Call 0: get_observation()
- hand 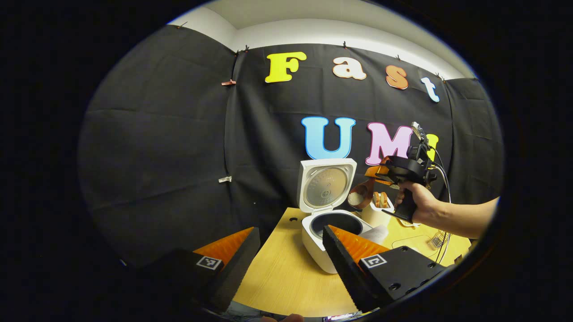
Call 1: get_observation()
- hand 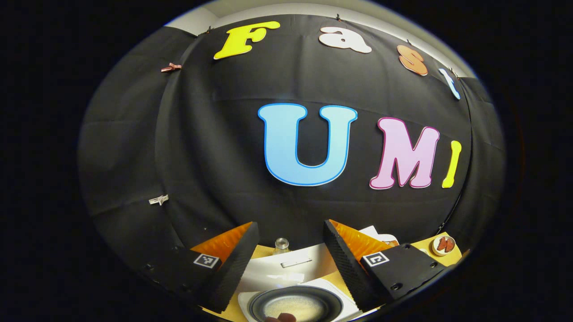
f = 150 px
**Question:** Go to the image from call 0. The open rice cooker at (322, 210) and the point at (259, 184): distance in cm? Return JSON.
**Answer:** {"answer_cm": 50.1}

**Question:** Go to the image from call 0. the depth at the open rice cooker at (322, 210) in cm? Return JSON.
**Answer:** {"answer_cm": 57.9}

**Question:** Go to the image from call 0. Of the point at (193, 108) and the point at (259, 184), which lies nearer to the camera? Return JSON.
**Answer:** {"answer": "point at (193, 108)"}

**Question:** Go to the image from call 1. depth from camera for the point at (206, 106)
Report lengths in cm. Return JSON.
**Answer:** {"answer_cm": 44.6}

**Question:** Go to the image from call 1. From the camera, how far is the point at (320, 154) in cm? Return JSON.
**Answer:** {"answer_cm": 45.0}

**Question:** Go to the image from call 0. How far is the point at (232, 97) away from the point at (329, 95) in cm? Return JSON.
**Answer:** {"answer_cm": 63.5}

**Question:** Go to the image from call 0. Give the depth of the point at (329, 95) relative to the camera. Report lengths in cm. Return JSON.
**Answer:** {"answer_cm": 76.2}

